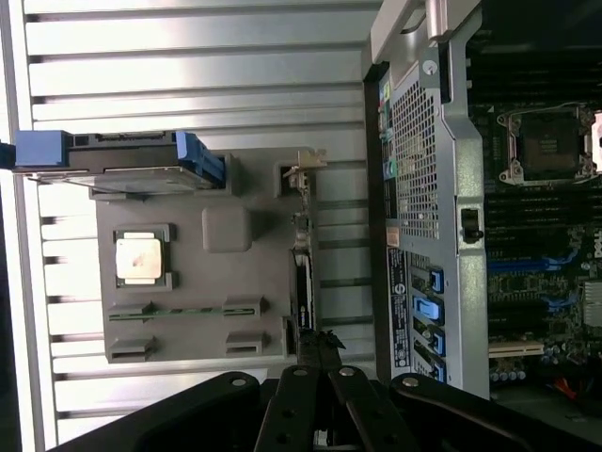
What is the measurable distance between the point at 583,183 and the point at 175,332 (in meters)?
0.431

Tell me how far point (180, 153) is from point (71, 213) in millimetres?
229

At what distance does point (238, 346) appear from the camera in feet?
1.153

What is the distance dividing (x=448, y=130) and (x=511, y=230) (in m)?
0.199

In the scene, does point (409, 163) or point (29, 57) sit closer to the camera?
point (409, 163)

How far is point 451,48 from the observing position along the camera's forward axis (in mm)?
220

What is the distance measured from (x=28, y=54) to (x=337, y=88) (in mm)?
308

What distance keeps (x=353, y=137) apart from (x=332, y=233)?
0.098 meters

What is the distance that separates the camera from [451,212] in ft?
0.703

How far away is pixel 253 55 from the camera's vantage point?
36.6cm

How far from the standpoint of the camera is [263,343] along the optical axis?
36.0 cm

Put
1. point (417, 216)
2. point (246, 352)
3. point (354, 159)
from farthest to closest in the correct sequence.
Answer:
point (354, 159), point (246, 352), point (417, 216)

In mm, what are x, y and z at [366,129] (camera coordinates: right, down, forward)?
(64, -97, 356)

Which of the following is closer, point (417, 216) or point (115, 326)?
point (417, 216)

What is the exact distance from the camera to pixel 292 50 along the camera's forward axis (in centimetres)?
36.7

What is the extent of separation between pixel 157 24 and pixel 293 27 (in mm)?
135

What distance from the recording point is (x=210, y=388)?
0.096m

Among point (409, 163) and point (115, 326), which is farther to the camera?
point (115, 326)

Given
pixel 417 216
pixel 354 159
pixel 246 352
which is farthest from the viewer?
pixel 354 159

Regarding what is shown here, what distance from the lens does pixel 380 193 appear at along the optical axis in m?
0.358

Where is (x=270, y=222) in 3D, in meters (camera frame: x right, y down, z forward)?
(-0.030, -0.008, 0.369)

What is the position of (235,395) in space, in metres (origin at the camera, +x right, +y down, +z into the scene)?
(-0.016, 0.042, 0.094)

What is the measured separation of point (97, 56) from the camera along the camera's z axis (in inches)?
14.31
